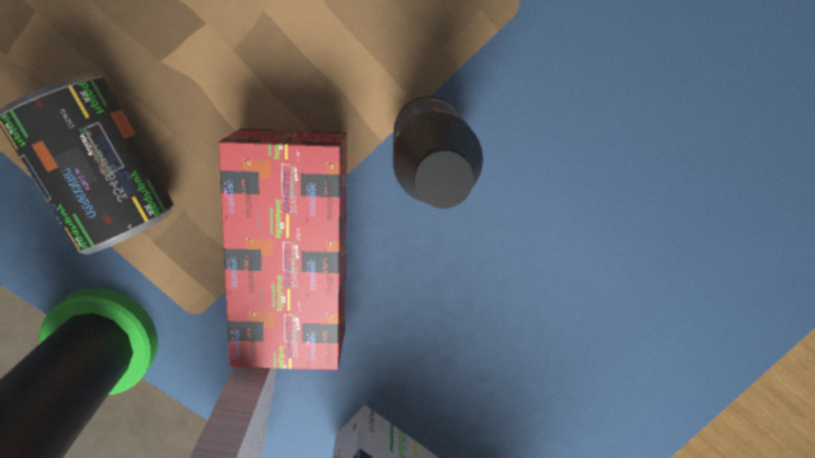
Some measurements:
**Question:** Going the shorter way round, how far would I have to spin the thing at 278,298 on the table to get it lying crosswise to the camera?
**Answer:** Around 88°.

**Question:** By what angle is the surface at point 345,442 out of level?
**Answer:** Around 90°.

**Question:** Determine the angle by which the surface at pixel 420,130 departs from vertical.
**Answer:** Around 22°.

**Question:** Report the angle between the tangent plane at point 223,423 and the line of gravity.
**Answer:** Around 0°.

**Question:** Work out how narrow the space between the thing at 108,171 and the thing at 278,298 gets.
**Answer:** Around 4.4 centimeters.

